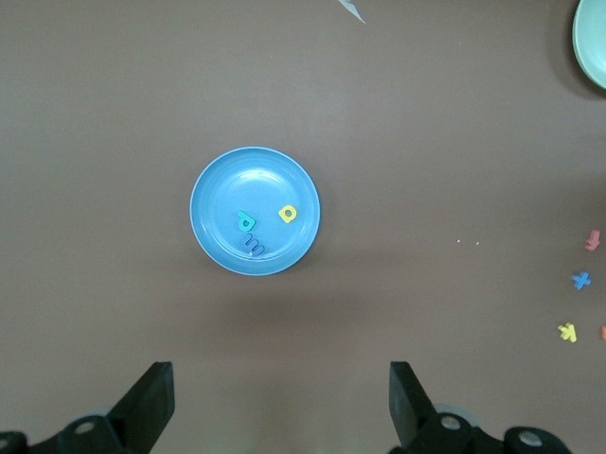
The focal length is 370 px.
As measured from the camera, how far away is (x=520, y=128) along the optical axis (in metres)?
0.57

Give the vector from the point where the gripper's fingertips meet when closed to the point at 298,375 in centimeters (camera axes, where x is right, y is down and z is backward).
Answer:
(-0.2, 18.8, -46.6)

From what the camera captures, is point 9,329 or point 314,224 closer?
point 314,224

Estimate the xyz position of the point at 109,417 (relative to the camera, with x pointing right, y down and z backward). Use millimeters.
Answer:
(-62, 59, -114)

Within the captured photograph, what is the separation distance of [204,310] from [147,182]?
22.6cm

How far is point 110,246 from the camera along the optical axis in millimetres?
583

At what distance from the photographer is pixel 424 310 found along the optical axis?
0.62 metres

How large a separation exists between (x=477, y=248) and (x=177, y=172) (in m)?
0.50

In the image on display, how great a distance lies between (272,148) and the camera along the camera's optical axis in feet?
1.86

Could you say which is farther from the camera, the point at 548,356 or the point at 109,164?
the point at 548,356

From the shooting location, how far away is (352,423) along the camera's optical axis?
2.130 feet

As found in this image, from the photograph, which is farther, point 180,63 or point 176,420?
point 176,420

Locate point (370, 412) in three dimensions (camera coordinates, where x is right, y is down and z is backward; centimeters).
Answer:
(11.5, 32.3, -64.7)

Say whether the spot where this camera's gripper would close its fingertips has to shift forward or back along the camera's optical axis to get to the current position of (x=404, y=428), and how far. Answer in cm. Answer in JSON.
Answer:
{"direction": "back", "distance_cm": 3.9}

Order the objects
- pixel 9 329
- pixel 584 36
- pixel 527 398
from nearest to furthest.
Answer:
pixel 584 36, pixel 9 329, pixel 527 398

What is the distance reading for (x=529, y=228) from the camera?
1.967ft

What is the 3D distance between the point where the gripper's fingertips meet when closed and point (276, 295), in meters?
0.45

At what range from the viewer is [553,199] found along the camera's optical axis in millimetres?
592

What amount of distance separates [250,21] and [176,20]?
108 millimetres

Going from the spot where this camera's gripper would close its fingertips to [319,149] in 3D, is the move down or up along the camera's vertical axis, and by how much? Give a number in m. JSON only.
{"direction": "up", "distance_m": 0.188}

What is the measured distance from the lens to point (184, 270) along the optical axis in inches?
23.38

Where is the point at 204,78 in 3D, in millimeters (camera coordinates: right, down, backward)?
(-152, -229, -545)

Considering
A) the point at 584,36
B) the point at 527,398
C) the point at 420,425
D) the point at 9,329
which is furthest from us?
the point at 527,398

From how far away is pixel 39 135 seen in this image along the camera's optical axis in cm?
55.2

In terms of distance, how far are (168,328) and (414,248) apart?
1.407 feet

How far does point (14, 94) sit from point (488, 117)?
0.72m

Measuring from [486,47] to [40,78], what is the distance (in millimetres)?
668
